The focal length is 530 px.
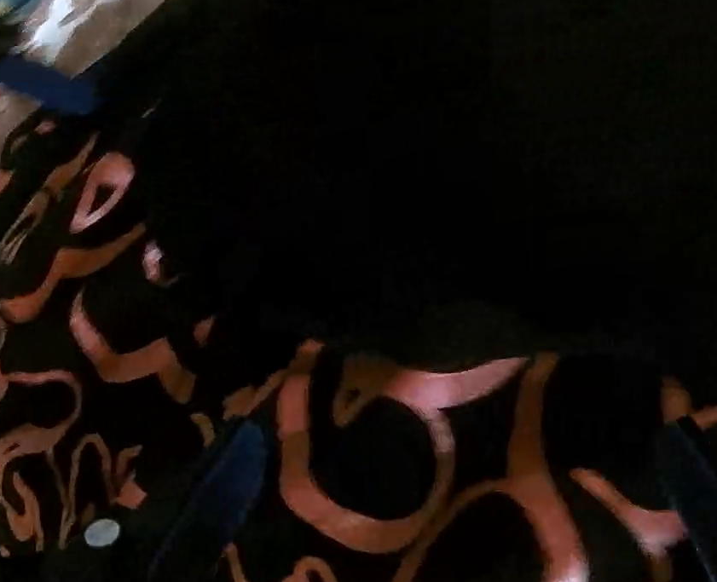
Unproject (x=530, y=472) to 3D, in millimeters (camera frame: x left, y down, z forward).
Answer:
(-54, 59, 157)

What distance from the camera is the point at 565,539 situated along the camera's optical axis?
0.143m

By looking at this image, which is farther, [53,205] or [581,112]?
[53,205]

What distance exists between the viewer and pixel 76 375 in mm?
233

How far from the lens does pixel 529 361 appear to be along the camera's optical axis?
0.170 m

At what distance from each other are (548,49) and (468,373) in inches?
5.54

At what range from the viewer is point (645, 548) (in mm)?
131

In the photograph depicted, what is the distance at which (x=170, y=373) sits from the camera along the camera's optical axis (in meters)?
0.223

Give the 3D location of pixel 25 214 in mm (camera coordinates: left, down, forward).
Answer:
(212, -45, 279)

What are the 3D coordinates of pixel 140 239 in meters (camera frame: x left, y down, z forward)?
(0.109, -0.024, 0.243)

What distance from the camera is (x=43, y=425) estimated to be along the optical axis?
0.757ft

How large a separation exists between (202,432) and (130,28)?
344 mm

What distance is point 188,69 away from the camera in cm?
26.3

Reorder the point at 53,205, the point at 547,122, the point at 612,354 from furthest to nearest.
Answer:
1. the point at 53,205
2. the point at 547,122
3. the point at 612,354

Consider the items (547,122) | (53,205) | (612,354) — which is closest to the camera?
(612,354)

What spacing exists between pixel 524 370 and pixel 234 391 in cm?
11.6

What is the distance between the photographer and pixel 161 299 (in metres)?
0.234

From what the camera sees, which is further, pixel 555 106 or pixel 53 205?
pixel 53 205

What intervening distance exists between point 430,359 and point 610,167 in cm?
9.7

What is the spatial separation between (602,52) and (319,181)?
0.133m

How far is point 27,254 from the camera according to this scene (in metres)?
0.250

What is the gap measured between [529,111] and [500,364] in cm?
10.1

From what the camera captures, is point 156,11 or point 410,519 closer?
point 410,519
